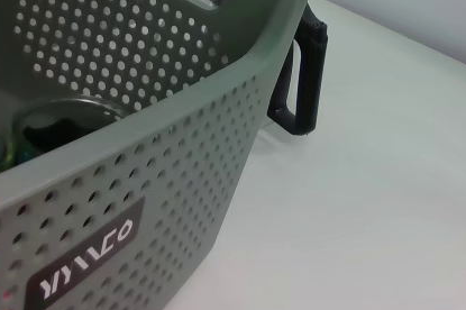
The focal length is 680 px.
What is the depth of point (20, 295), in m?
0.215
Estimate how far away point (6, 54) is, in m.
0.471
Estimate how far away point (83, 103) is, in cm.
42.6
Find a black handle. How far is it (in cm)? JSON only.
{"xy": [311, 35], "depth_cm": 51.4}
